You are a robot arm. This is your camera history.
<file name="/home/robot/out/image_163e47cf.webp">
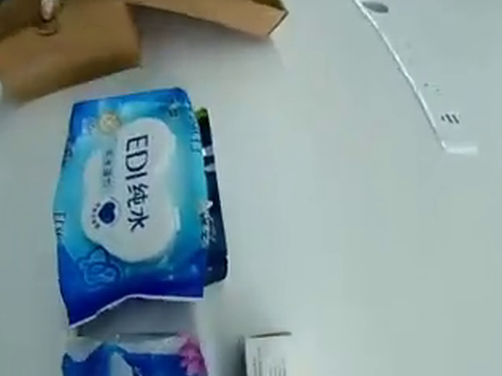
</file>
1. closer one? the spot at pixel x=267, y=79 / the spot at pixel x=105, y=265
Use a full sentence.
From the camera's viewpoint, the closer of the spot at pixel x=267, y=79 and the spot at pixel x=105, y=265 is the spot at pixel x=105, y=265.
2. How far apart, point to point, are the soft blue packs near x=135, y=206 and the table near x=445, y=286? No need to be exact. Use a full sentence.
The soft blue packs near x=135, y=206 and the table near x=445, y=286 sit about 26 cm from each other.
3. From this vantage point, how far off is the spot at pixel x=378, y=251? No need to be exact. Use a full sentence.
The z-distance from the camera to the spot at pixel x=378, y=251 is 25 cm.
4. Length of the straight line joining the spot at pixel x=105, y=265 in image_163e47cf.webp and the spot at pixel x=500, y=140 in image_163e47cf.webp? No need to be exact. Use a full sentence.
Measured point to point, the spot at pixel x=105, y=265 in image_163e47cf.webp and the spot at pixel x=500, y=140 in image_163e47cf.webp are 44 cm apart.
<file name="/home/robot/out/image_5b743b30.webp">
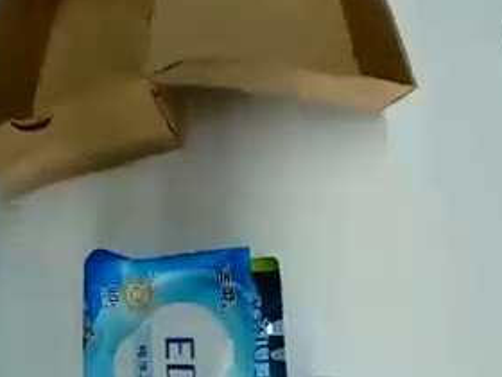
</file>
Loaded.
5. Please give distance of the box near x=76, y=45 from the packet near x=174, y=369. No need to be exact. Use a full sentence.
The distance of the box near x=76, y=45 from the packet near x=174, y=369 is about 30 cm.
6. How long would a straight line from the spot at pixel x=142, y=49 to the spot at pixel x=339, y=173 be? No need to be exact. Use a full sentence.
The distance of the spot at pixel x=142, y=49 from the spot at pixel x=339, y=173 is about 20 cm.
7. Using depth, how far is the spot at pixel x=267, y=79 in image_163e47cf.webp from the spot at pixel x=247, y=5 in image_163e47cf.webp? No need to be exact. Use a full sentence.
The distance separating the spot at pixel x=267, y=79 in image_163e47cf.webp and the spot at pixel x=247, y=5 in image_163e47cf.webp is roughly 8 cm.
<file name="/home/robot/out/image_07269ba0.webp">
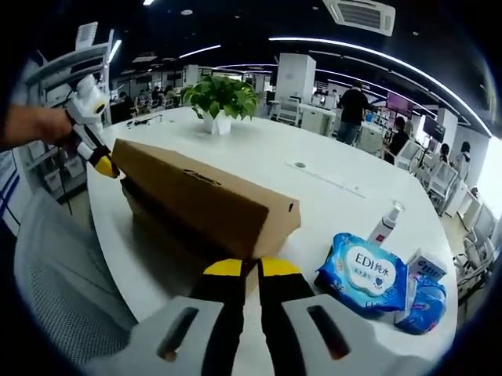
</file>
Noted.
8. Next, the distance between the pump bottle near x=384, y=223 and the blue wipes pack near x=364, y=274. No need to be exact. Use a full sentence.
The pump bottle near x=384, y=223 and the blue wipes pack near x=364, y=274 are 10 cm apart.
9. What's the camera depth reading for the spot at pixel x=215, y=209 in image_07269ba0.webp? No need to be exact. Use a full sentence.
Along the camera's viewing axis, the spot at pixel x=215, y=209 in image_07269ba0.webp is 11 cm out.
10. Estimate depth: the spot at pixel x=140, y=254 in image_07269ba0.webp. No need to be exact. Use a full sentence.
From the lens, the spot at pixel x=140, y=254 in image_07269ba0.webp is about 22 cm away.
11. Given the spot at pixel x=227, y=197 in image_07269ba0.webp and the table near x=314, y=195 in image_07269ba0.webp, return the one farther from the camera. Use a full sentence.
Of the spot at pixel x=227, y=197 in image_07269ba0.webp and the table near x=314, y=195 in image_07269ba0.webp, the one farther from the camera is the table near x=314, y=195 in image_07269ba0.webp.
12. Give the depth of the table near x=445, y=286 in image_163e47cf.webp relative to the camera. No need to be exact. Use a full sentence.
The distance from the camera to the table near x=445, y=286 in image_163e47cf.webp is 24 cm.
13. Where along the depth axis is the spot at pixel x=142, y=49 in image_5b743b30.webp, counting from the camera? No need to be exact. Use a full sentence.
The range from the camera to the spot at pixel x=142, y=49 in image_5b743b30.webp is 31 cm.
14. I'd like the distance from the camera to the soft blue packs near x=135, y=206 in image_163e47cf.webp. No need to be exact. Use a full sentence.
The estimated depth of the soft blue packs near x=135, y=206 in image_163e47cf.webp from the camera is 22 cm.
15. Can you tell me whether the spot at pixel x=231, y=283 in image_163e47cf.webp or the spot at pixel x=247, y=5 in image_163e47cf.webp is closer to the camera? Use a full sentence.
Between the spot at pixel x=231, y=283 in image_163e47cf.webp and the spot at pixel x=247, y=5 in image_163e47cf.webp, the one more in the foreground is the spot at pixel x=231, y=283 in image_163e47cf.webp.
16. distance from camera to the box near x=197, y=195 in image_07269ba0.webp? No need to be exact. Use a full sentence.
From where the picture was taken, the box near x=197, y=195 in image_07269ba0.webp is about 12 cm away.
